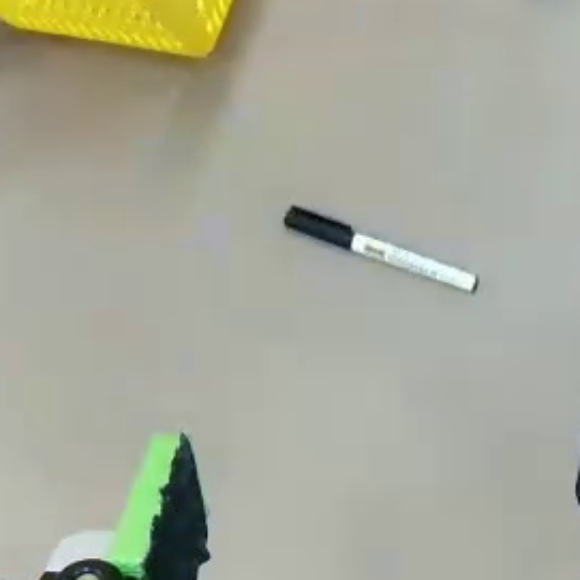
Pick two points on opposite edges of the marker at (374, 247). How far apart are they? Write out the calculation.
Real size ≈ 13.5 cm
Endpoints: (286, 215), (475, 284)
Size in the image = √((475 − 286)² + (284 − 215)²) = 201 px
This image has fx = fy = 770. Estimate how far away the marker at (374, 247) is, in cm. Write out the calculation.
Distance from the camera = focal length × real size / size in the image = 770 × 13.5 / 201 = 51.7 cm
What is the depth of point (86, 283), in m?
0.54
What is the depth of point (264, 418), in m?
0.50
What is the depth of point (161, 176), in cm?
55.1
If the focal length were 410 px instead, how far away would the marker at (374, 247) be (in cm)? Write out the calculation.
Distance from the camera = focal length × real size / size in the image = 410 × 13.5 / 201 = 27.5 cm
